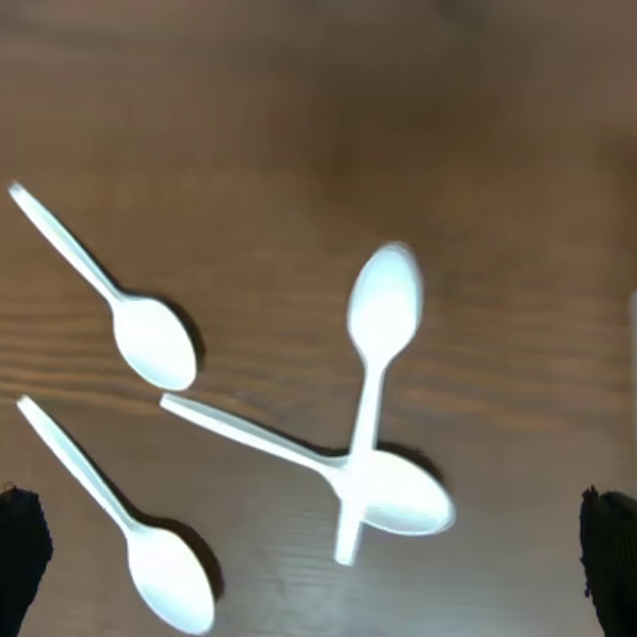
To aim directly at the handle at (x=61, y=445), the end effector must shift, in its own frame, down.
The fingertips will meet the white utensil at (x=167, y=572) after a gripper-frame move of 7.5 cm to the left, 18.7 cm down and 14.6 cm forward.
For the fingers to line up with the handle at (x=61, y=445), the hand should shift 14.2 cm to the left.
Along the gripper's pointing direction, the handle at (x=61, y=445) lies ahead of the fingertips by 19.4 cm.
